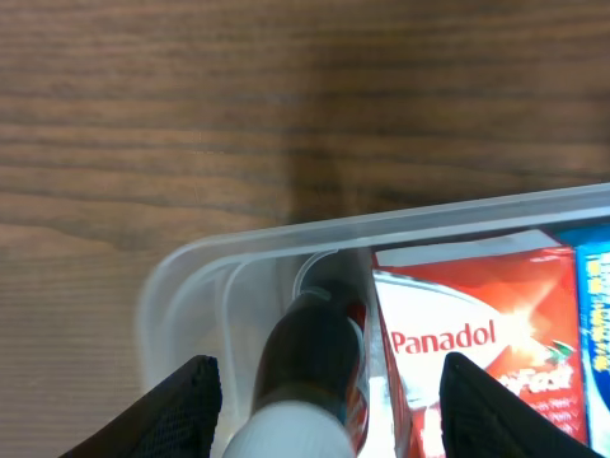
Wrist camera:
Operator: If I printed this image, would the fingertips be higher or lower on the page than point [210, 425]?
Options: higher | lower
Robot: higher
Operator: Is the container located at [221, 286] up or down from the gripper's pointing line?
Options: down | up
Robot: down
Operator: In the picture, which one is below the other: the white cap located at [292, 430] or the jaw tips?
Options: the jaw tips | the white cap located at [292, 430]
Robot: the white cap located at [292, 430]
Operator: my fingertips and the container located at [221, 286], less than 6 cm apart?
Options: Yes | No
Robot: No
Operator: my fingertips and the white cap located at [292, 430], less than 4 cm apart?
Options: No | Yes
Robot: Yes
